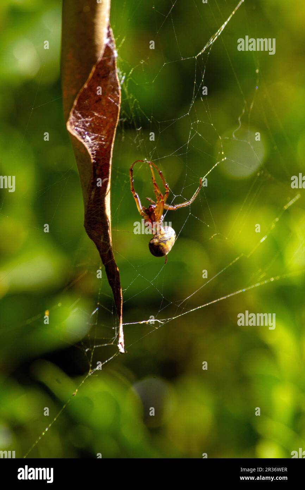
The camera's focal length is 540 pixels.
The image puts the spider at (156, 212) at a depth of 3 inches.
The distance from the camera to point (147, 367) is 4 inches.
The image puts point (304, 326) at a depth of 4 inches.
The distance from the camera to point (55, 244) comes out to 4 inches.
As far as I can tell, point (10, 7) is 4 inches from the camera.
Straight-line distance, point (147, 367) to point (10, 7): 3 inches.
